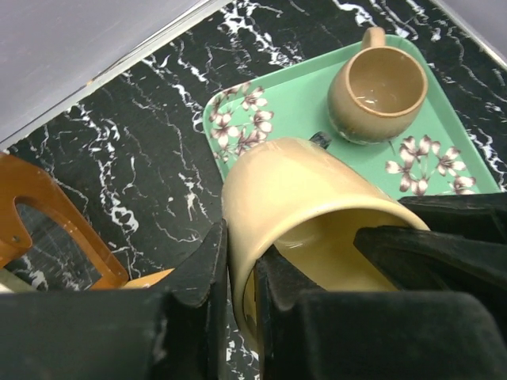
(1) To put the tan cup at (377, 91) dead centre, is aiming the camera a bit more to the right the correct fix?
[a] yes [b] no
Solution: [a] yes
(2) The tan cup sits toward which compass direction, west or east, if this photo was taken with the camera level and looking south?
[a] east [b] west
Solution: [b] west
